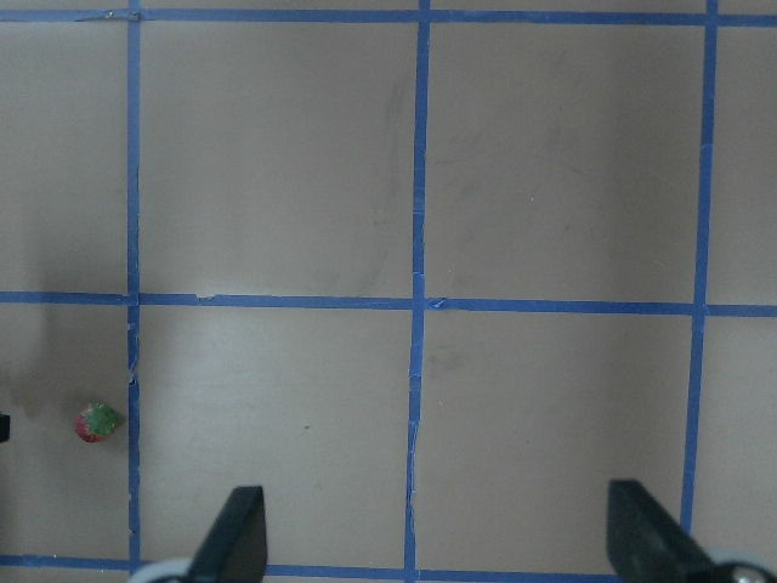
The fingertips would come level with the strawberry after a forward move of 292mm.
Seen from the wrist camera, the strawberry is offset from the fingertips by 254mm left.
